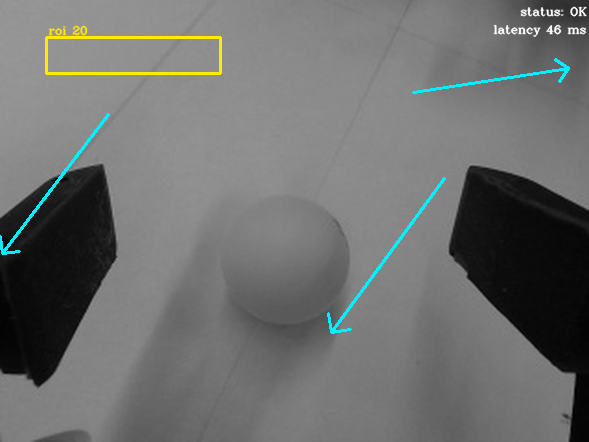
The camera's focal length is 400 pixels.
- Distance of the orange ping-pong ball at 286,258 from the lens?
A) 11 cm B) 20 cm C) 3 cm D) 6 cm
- A) 11 cm
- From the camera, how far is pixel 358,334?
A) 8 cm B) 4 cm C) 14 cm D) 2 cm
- C) 14 cm
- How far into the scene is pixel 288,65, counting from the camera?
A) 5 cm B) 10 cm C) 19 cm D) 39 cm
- C) 19 cm
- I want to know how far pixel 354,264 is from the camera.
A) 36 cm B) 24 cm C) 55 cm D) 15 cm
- D) 15 cm
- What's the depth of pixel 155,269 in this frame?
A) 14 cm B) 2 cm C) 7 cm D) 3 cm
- A) 14 cm
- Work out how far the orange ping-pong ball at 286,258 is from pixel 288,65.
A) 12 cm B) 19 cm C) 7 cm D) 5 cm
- A) 12 cm
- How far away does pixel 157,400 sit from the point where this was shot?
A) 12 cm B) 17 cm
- A) 12 cm
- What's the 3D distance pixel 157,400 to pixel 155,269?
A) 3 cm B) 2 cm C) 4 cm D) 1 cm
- C) 4 cm
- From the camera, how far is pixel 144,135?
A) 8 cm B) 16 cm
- B) 16 cm
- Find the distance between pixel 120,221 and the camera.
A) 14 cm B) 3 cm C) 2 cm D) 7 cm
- A) 14 cm
